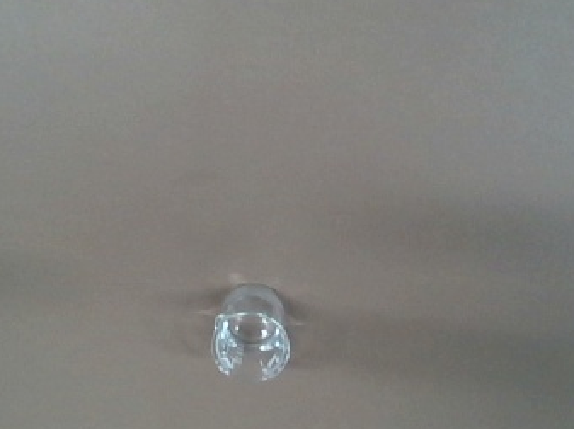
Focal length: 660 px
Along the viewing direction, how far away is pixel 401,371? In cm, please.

47.2

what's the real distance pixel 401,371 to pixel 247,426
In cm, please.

11.8

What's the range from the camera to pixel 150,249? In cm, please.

44.9

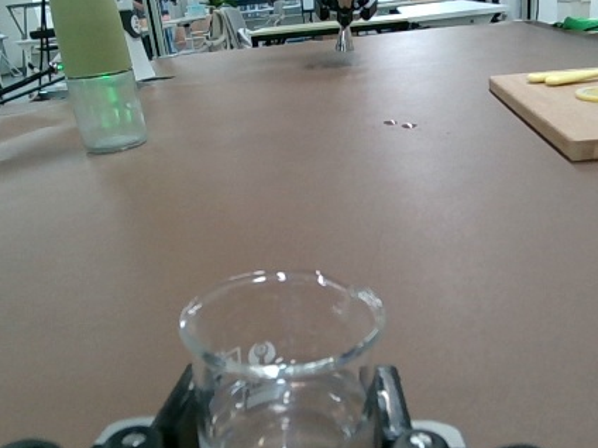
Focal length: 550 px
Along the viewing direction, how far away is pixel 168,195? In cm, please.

44.1

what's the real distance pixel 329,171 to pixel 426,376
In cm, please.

26.7

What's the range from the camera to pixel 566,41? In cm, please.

105.2

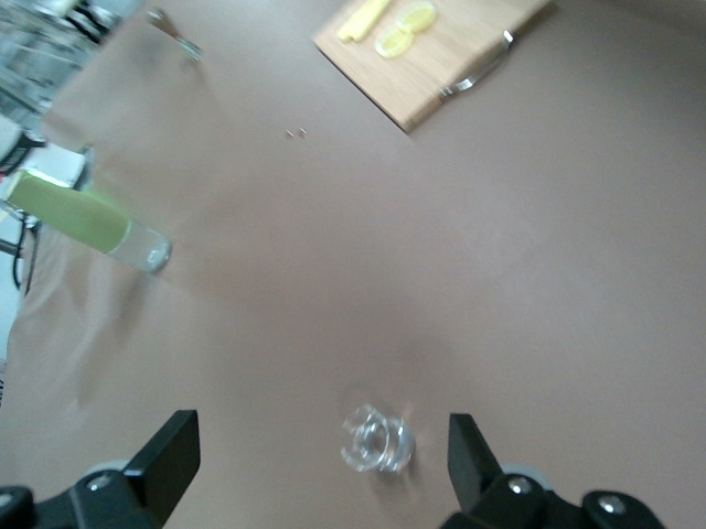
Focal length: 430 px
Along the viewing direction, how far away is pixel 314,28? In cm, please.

80.3

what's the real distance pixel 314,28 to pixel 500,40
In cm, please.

41.1

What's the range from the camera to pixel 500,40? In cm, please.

53.0

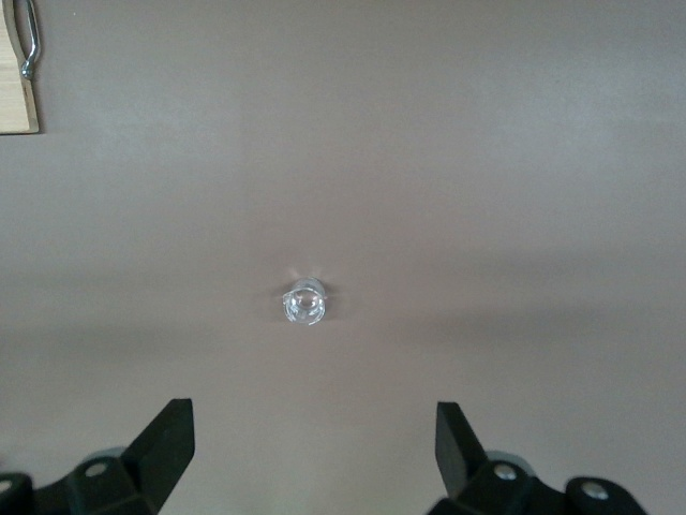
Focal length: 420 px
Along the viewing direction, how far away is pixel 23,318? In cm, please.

55.5

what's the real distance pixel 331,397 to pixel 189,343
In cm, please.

21.0

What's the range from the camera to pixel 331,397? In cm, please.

58.2

